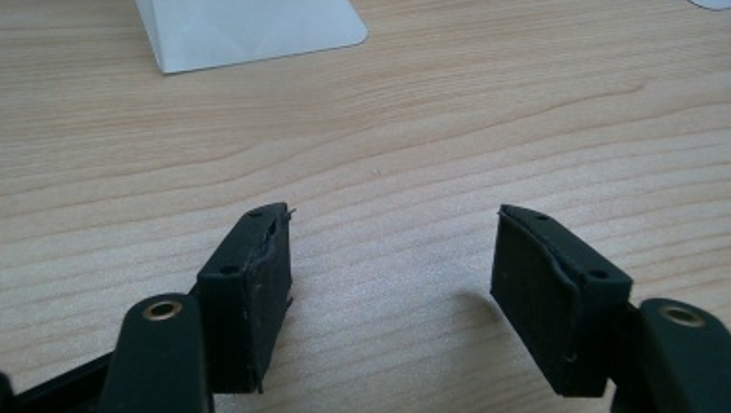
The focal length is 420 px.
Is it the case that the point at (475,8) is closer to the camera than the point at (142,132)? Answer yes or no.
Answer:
no
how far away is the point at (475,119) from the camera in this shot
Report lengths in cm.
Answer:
15.2
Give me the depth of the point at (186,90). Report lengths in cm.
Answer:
14.9
